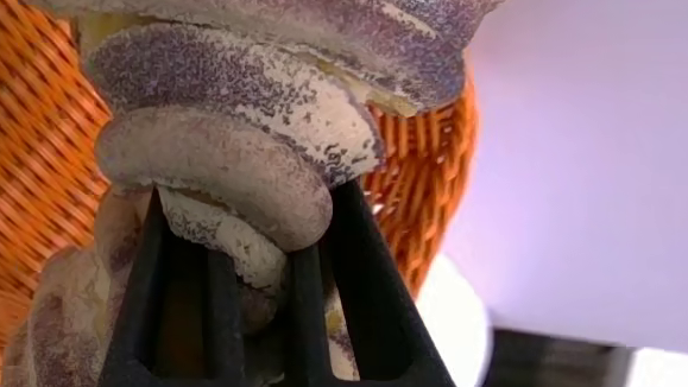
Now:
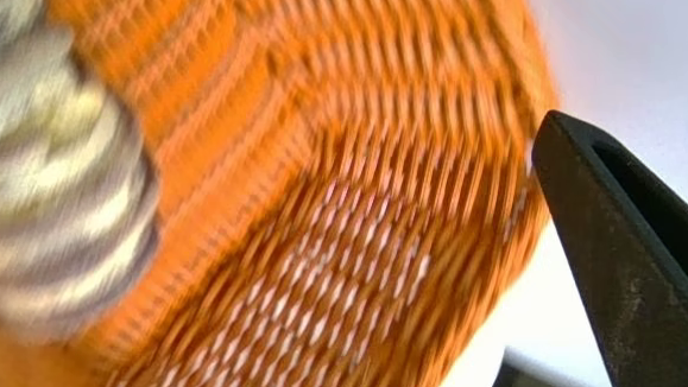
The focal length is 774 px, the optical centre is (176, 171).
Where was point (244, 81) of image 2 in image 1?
hidden
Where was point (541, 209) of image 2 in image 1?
[464, 145]
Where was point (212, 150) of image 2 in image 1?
hidden
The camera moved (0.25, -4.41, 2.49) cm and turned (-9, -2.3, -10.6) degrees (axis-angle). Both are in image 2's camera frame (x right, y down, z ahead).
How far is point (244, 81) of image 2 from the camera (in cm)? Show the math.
In image 1: hidden, so can't triangulate
Depth ≈ 26.7 cm
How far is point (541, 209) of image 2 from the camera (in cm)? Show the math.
In image 1: (464, 145)
Lens distortion: small
With the camera's turn undone = (464, 145) rotated by (9, 2.3, 10.6) degrees = (515, 79)
Disparity in y = 79 - 209 = -130 px
Pixels from centre = 79 - 171 = -92 px
Depth = (focal length · move down - pixels from centre · move ahead) / disparity = (774 · (-4.41) - (-92) · 2.49) / (-130) = (-3413.34 - (-229.08)) / (-130) = -3184.26 / (-130) = 24.5 cm
